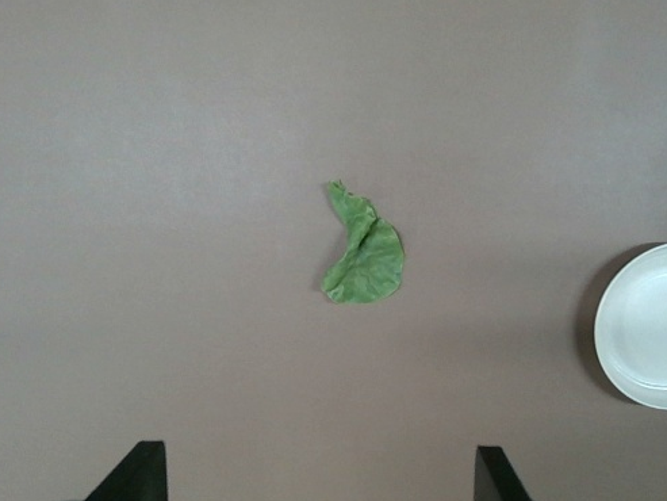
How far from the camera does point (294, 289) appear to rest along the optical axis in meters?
0.628

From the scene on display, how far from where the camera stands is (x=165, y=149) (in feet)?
2.037

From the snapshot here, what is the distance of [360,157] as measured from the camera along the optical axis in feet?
1.999

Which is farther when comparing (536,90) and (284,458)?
(284,458)

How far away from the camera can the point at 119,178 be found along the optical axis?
62.7 cm

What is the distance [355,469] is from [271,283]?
0.837ft

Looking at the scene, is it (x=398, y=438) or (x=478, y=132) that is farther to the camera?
(x=398, y=438)

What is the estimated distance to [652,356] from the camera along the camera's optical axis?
1.970 ft

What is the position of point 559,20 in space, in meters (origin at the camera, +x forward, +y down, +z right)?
(0.582, -0.255, 0.252)

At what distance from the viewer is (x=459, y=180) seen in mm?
605

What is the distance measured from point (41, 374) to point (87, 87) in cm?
35.2

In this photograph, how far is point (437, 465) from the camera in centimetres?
63.7

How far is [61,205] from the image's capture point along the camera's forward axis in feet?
2.081

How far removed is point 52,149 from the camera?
0.629m

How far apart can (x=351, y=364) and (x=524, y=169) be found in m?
0.307

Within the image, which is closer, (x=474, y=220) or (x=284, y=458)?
(x=474, y=220)

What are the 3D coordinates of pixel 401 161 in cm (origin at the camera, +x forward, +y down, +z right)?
(60.7, -10.2, 7.8)

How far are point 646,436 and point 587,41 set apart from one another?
475mm

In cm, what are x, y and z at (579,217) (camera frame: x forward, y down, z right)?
(59.9, -3.8, 28.7)

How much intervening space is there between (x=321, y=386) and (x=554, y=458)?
30.3 cm

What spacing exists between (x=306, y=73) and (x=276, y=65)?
35 millimetres
